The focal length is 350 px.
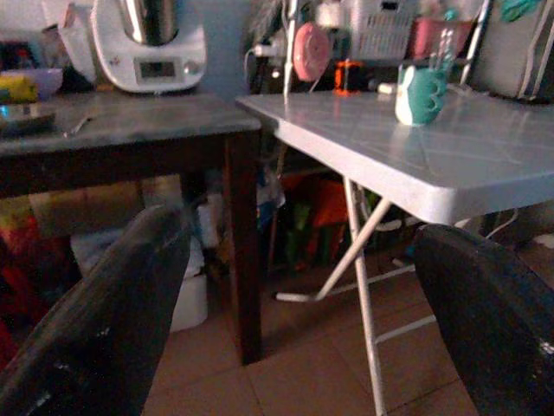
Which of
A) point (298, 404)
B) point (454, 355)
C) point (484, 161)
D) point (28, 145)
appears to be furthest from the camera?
point (298, 404)

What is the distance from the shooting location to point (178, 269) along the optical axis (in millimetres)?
90

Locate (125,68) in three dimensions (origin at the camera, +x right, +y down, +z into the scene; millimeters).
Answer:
(-397, -355, 911)

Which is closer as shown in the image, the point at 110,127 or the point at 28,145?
the point at 28,145

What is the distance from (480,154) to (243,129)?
0.407 metres

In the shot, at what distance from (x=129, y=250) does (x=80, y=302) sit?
0.014 meters

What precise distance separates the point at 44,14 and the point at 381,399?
1367mm

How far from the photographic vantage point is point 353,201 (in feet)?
2.912

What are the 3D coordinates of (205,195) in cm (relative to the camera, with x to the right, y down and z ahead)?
(-24.9, -3.4, 121.2)

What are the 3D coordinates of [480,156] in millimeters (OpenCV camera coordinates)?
(287, -69, 494)

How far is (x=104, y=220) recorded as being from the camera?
1101mm

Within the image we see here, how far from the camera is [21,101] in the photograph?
2.636 ft

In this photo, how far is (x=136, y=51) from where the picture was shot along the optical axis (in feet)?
3.047

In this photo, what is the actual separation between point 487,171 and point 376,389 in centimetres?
64.7

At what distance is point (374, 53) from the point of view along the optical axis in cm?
107.7

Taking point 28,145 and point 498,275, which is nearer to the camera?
point 498,275

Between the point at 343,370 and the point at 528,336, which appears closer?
the point at 528,336

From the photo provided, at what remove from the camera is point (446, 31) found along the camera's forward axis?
3.545ft

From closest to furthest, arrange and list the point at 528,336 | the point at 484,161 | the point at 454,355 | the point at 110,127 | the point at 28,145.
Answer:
the point at 528,336 < the point at 454,355 < the point at 484,161 < the point at 28,145 < the point at 110,127

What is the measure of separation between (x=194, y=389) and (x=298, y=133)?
0.750 metres

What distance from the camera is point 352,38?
3.398 feet

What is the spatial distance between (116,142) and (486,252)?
0.626 meters

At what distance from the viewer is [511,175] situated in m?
0.426
